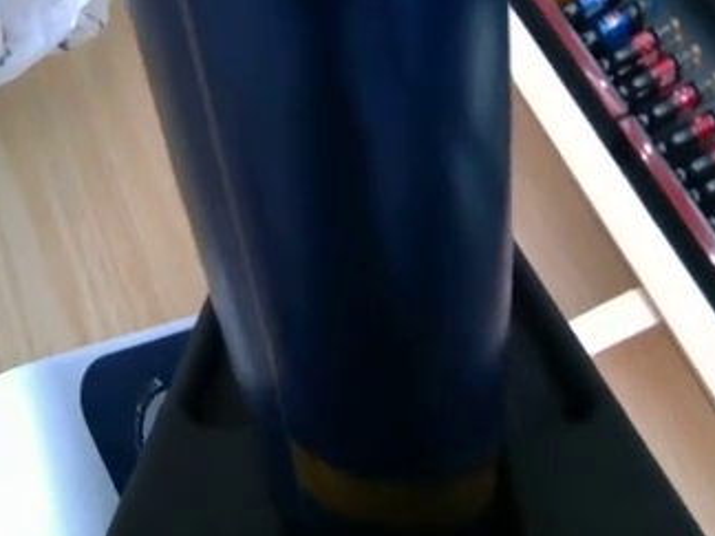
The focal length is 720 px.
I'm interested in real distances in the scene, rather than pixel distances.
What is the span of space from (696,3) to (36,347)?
89.61 inches

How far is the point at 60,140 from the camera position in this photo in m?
0.266

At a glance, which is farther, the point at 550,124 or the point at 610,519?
the point at 550,124

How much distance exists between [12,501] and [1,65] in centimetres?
14.8

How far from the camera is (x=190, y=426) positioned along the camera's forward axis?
0.251ft

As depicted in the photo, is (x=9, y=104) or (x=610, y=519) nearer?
(x=610, y=519)

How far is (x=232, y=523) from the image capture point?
68mm

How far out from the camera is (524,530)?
70mm

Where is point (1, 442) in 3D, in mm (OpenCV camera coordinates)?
(-66, 32, 131)

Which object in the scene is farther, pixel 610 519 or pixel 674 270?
pixel 674 270

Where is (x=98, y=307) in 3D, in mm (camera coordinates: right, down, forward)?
(-83, 13, 228)

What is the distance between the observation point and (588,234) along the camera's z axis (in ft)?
1.299

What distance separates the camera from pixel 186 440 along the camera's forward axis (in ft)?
0.245

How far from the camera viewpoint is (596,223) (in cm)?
38.7

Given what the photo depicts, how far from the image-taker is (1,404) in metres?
0.132

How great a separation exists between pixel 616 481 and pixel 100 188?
0.770 ft

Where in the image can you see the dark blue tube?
(314, 126)

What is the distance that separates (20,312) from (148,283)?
0.209 feet
